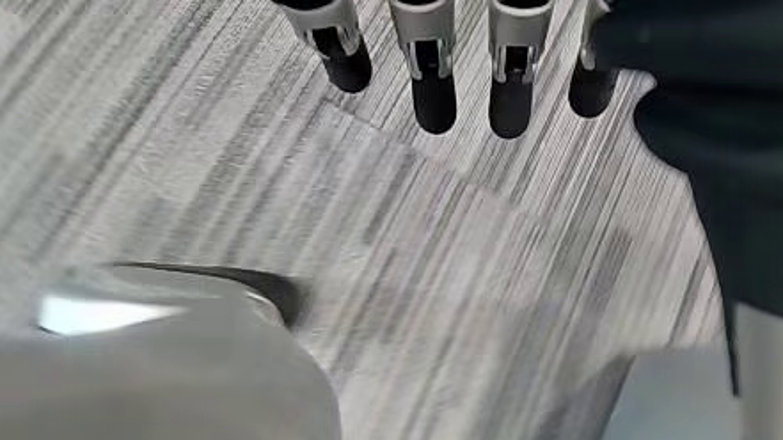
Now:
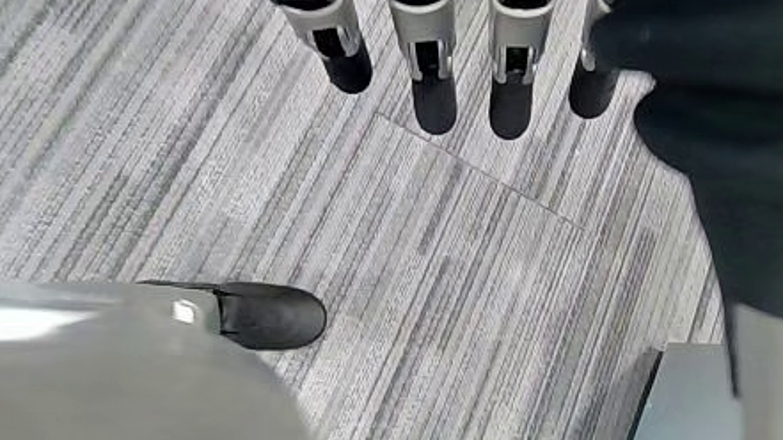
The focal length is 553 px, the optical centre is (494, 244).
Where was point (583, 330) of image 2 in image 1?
[545, 331]
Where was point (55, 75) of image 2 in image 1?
[3, 56]
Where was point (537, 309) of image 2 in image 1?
[493, 306]
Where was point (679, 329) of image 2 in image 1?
[657, 332]
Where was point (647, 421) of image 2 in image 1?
[611, 430]
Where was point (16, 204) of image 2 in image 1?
out of view
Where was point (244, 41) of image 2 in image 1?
[191, 27]
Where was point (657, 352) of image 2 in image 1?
[630, 357]
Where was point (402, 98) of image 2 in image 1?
hidden
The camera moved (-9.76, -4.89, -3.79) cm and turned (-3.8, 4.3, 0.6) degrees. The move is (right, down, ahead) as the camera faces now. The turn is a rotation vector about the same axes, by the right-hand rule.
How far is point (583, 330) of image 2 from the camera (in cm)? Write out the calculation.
Match in image 1: (545, 331)
Lens distortion: small
Without the rotation = (545, 331) rotated by (3.8, -4.3, -0.6) degrees = (504, 293)
Parallax in x = 504 − 583 = -79 px
Pixels from centre = 504 − 494 = 10 px
Depth = (focal length × move right − pixels from centre × move ahead) / parallax = (553 × (-9.76) − 10 × (-3.79)) / (-79) = (-5397.28 − (-37.9)) / (-79) = -5359.38 / (-79) = 67.8 cm
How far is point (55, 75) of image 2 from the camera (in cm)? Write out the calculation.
Match in image 1: (3, 56)
Lens distortion: small
Without the rotation = (3, 56) rotated by (3.8, -4.3, -0.6) degrees = (-94, 4)
Parallax in x = -94 − 55 = -149 px
Pixels from centre = -94 − 494 = -588 px
Depth = (focal length × move right − pixels from centre × move ahead) / parallax = (553 × (-9.76) − (-588) × (-3.79)) / (-149) = (-5397.28 − 2228.52) / (-149) = -7625.8 / (-149) = 51.2 cm
